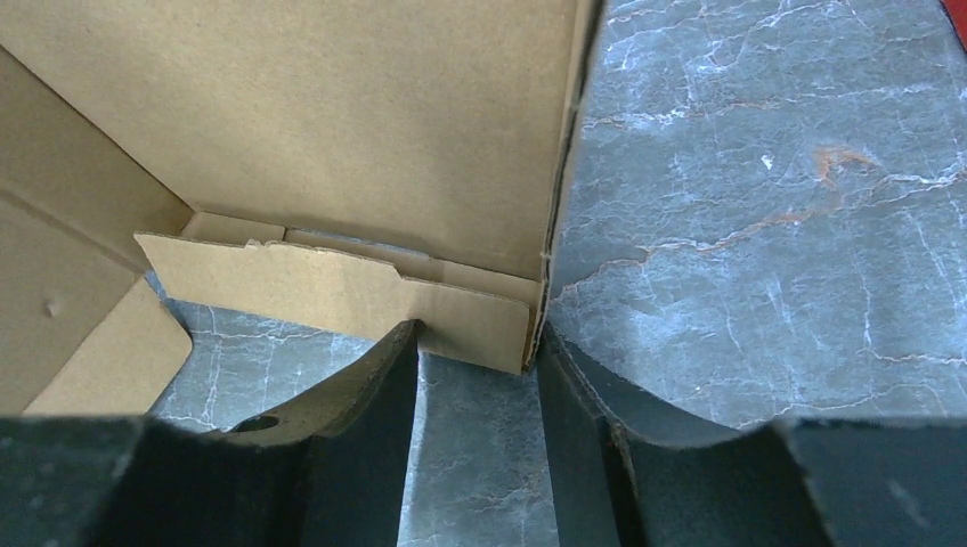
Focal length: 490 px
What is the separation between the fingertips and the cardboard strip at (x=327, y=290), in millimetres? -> It measures 46 mm.
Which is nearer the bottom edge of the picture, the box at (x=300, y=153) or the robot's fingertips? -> The robot's fingertips are closer to the bottom edge than the box at (x=300, y=153).
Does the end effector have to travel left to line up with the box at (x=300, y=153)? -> yes
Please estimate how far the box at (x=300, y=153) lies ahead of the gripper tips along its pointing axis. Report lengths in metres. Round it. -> 0.02 m more.
